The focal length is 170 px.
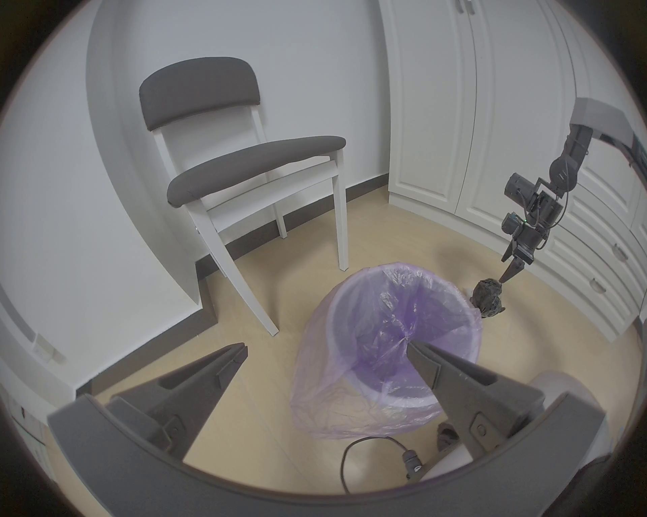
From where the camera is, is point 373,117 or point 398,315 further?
point 373,117

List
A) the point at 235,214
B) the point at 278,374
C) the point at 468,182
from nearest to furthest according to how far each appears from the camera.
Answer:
the point at 235,214 < the point at 278,374 < the point at 468,182

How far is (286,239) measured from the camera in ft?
2.748

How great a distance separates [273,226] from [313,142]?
1.820 ft

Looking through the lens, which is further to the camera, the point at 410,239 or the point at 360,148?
the point at 360,148

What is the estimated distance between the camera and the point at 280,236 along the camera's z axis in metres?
0.843

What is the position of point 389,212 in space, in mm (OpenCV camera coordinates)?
(374, -262, 923)

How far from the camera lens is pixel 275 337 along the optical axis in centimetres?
47.1

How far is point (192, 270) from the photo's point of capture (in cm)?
56.8

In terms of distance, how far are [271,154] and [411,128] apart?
76.3cm

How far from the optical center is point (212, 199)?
583 millimetres

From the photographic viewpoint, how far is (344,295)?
27.1cm

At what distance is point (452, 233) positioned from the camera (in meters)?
0.737

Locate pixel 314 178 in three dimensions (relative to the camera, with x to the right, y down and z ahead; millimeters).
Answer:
(-18, -180, 363)

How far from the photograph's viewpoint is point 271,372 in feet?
1.300

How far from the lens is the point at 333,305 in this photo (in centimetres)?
25.8

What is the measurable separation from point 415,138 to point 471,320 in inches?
32.26

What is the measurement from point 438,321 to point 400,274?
110 millimetres

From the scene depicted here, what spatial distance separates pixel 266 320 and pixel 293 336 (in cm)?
9.8

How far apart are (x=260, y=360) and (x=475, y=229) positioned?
1.001 m

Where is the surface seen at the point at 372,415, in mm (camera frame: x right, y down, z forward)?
(56, 177, 152)

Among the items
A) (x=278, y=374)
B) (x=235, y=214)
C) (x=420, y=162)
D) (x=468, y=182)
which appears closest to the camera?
(x=235, y=214)
